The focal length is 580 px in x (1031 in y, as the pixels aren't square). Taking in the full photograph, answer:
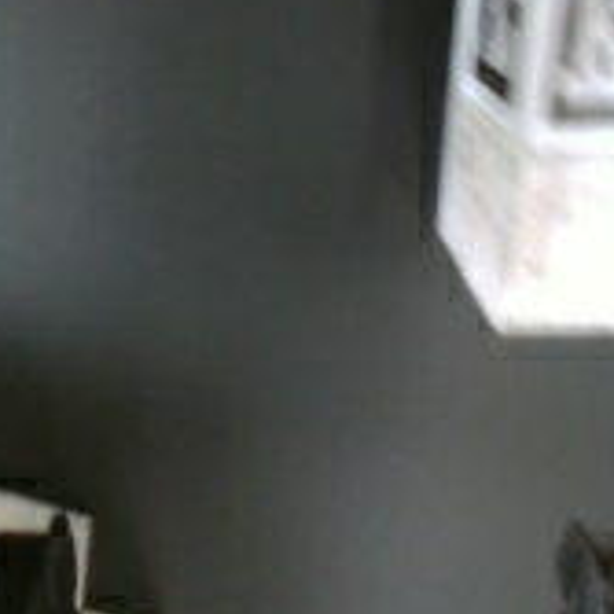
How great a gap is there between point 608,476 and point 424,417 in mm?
49

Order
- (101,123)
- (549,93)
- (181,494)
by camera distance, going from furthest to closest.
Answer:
(181,494) → (101,123) → (549,93)

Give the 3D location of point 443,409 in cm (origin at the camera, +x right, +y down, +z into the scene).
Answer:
(3.2, 1.4, 13.9)

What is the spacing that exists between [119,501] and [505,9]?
101 mm

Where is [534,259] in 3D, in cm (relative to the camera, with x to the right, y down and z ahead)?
(3.8, -0.5, 9.8)

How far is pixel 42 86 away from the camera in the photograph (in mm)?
111

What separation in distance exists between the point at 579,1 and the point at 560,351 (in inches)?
2.40

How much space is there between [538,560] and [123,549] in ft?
0.340

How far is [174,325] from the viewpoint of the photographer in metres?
0.126

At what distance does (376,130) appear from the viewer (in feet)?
0.398

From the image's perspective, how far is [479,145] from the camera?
0.356ft

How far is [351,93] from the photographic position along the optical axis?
119 millimetres

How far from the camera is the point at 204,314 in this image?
0.415 ft

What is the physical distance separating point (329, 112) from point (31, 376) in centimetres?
7.2

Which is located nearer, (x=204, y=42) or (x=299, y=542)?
(x=204, y=42)

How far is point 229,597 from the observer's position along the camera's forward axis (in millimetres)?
145

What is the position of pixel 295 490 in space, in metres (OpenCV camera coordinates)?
(-0.003, 0.025, 0.140)

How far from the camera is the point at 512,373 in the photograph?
139 mm

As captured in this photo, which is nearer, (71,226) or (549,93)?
(549,93)

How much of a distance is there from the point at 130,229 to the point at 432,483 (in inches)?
3.10

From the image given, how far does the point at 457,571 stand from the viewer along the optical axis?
0.495 feet

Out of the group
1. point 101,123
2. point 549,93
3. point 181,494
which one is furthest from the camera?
point 181,494
